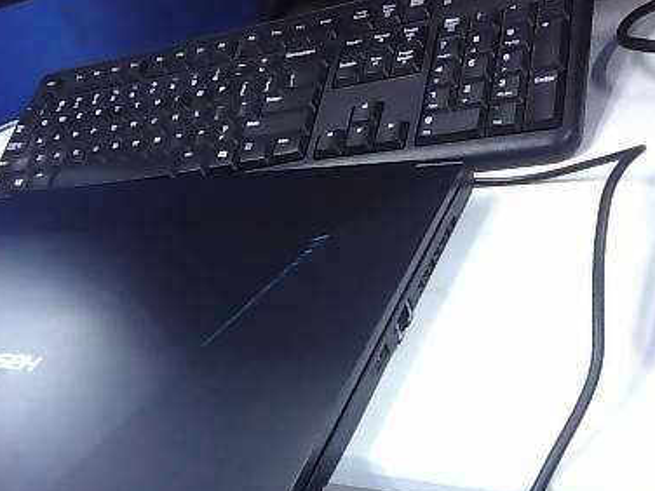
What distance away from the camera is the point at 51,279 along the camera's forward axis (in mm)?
429

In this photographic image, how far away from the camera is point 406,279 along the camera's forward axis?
336 millimetres

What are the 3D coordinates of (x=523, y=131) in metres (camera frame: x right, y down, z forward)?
(0.101, -0.059, 0.430)

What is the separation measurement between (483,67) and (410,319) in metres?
0.187

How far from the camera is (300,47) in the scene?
1.795 ft

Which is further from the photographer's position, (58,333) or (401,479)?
(58,333)

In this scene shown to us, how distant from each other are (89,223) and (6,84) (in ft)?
1.359

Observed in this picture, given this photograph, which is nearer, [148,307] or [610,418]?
[610,418]

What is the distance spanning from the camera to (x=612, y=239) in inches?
14.09

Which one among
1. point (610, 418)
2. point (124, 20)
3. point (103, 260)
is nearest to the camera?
point (610, 418)

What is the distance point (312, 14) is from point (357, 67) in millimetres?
78

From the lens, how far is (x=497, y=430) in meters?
0.284

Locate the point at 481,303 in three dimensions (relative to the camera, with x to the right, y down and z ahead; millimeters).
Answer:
(66, 25, 346)

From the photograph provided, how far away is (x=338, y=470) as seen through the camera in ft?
0.954

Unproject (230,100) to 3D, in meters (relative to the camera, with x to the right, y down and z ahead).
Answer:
(-0.066, -0.099, 0.543)

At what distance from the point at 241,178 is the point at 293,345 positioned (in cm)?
16.7

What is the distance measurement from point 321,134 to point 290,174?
5.6cm

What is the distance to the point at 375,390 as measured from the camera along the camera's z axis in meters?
0.318

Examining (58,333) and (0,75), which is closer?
(58,333)

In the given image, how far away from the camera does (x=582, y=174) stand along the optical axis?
1.333 ft

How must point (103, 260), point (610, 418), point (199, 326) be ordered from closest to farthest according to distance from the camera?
point (610, 418), point (199, 326), point (103, 260)

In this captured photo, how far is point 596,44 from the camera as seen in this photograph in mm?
528

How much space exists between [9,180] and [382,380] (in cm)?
39.7
